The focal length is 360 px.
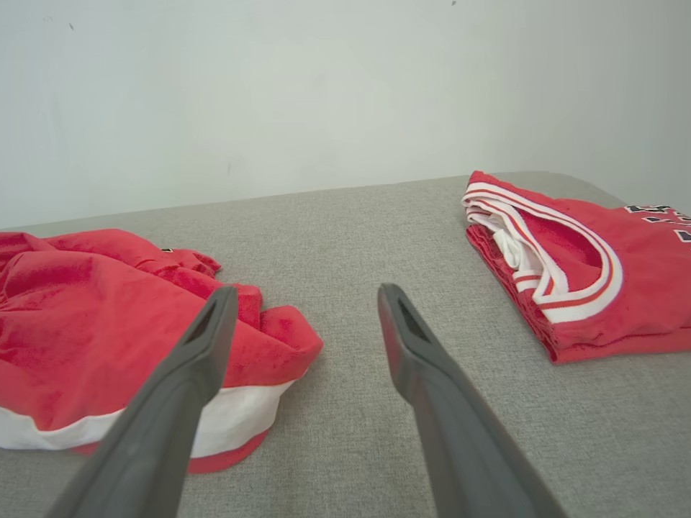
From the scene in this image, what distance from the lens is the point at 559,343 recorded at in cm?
19.5

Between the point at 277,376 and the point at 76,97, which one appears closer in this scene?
the point at 277,376

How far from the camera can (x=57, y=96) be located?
54.3cm

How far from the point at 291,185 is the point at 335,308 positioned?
0.44 m

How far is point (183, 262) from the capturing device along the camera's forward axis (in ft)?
0.92

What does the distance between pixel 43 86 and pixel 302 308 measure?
0.62 m

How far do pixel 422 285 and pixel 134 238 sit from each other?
0.752ft

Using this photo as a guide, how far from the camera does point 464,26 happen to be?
549mm

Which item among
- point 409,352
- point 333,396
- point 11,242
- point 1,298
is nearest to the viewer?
point 409,352

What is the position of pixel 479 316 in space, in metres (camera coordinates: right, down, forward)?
(0.089, 0.038, 0.240)

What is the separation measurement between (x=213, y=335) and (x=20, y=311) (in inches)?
8.50

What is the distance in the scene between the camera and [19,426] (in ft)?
0.53

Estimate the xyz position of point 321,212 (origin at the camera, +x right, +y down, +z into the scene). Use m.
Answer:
(-0.028, -0.052, 0.392)

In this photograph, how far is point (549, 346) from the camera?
20.8 cm

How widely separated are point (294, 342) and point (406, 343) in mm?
117

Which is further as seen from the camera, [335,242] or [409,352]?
[335,242]

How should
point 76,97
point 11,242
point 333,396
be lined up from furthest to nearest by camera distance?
point 76,97, point 11,242, point 333,396

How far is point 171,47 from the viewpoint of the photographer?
1.733ft

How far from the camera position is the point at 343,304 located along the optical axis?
9.99 inches

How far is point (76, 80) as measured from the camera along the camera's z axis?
0.54m

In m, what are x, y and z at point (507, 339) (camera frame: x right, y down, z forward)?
(0.100, 0.051, 0.223)

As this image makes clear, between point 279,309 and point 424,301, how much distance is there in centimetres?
10.3

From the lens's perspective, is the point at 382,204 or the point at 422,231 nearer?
the point at 422,231
